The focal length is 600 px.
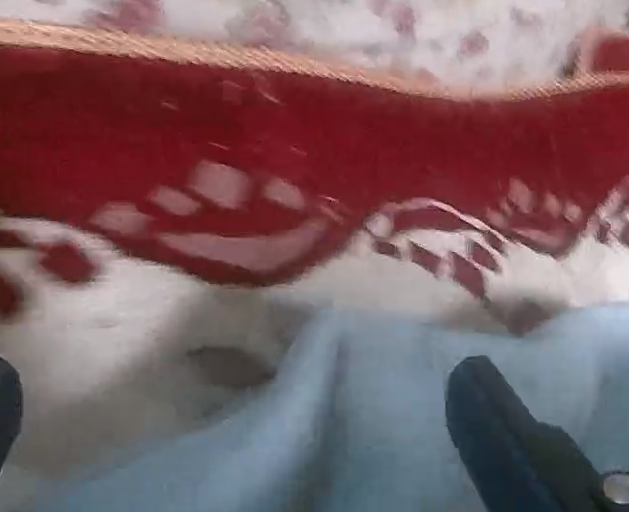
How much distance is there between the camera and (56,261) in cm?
19.8

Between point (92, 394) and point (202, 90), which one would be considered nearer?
point (92, 394)

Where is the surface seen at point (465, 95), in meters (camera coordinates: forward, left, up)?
(0.432, -0.116, 0.118)

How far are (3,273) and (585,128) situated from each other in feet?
1.554

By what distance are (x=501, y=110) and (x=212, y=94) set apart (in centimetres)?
26.9

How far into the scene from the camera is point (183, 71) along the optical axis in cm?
26.9

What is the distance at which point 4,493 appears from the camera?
138 millimetres

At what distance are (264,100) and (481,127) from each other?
0.209 meters

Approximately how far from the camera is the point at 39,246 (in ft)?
0.650

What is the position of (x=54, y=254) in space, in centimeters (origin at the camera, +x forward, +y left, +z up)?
(20.0, 9.2, -0.1)

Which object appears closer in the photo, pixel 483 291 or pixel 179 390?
pixel 179 390

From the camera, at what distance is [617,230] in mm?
474

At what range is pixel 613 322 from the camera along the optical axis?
27.5 cm

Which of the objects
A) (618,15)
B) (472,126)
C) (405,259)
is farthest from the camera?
(618,15)

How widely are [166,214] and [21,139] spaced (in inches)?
2.70

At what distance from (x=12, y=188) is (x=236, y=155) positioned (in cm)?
11.4

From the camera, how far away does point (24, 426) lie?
15.5 cm

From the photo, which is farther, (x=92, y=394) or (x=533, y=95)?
(x=533, y=95)

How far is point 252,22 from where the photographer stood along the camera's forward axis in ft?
0.930

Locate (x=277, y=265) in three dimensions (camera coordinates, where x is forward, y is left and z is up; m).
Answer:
(0.256, 0.016, -0.004)

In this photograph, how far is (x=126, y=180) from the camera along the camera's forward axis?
244 mm

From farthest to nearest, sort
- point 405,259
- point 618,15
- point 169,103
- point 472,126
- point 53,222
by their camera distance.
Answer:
point 618,15 > point 472,126 > point 405,259 > point 169,103 > point 53,222

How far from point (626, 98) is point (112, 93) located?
1.521 ft
